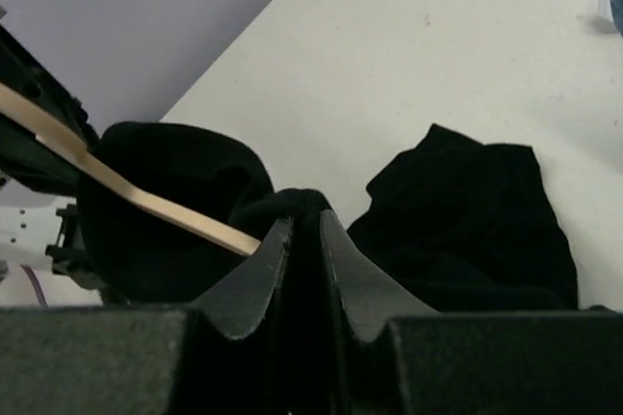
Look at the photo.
Check: the shirt at x=470, y=229 lies to the left of the end effector? no
Approach-axis distance from fingertips to the shirt at x=470, y=229, please. Measure in inches. 5.9 inches
